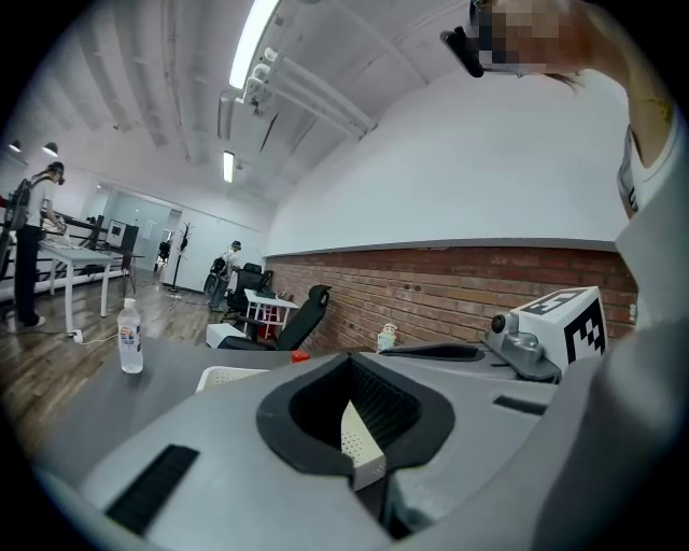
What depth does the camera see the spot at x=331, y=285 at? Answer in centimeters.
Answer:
154.9 cm
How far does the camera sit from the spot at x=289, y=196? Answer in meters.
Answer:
3.548 m
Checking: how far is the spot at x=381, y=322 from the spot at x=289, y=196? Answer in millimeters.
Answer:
3689 mm
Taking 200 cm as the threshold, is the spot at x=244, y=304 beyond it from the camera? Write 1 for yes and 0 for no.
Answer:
1
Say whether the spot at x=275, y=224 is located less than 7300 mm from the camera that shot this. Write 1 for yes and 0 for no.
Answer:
1
